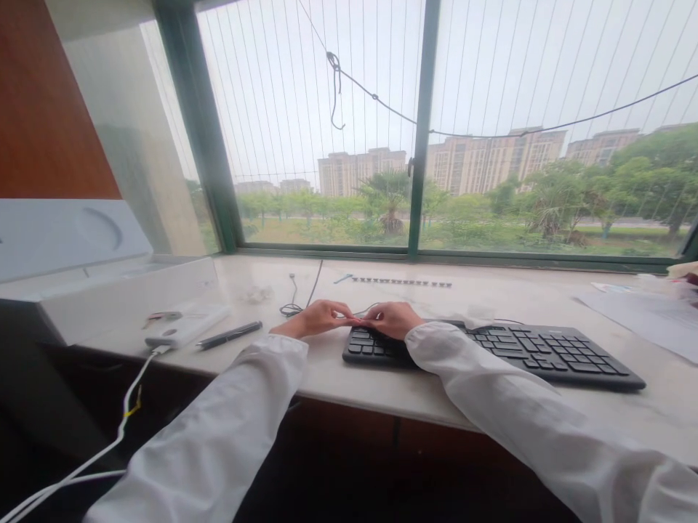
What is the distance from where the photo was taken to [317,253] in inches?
46.61

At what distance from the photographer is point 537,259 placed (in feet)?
2.737

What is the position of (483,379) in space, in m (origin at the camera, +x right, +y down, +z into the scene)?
(0.156, 0.180, 0.252)

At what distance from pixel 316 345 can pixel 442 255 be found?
0.686 metres

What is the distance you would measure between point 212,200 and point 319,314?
1065 mm

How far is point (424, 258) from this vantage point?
0.926 meters

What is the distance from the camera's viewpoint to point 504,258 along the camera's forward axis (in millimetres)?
854

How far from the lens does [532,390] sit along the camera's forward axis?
0.762ft

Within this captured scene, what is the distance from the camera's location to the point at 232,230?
1.206 meters

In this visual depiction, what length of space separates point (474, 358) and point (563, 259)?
87.4 cm

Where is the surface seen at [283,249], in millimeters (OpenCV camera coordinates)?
(-340, -82, 1211)

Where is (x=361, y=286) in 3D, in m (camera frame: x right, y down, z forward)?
(0.042, 0.102, 0.709)

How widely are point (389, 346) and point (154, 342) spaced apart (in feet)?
1.399

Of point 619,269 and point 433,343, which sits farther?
point 619,269

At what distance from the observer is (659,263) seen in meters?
0.702

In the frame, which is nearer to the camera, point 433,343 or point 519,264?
point 433,343

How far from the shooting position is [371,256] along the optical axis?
108.5 centimetres

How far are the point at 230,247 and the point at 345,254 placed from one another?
2.076 ft

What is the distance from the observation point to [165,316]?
56.6 cm

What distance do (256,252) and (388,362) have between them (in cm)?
110.8
